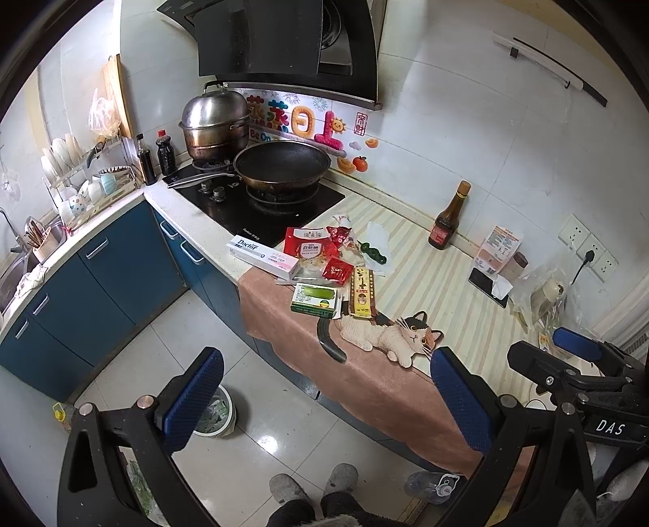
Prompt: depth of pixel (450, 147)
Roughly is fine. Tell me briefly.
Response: Estimated at 59 cm.

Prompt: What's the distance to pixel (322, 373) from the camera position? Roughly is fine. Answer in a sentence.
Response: I'd say 58 cm.

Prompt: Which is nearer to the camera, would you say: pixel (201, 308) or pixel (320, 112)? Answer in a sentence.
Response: That would be pixel (320, 112).

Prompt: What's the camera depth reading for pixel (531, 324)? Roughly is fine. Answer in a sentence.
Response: The camera is 54 cm from pixel (531, 324).

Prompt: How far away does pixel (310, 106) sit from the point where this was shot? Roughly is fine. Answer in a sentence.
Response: The depth is 77 cm.

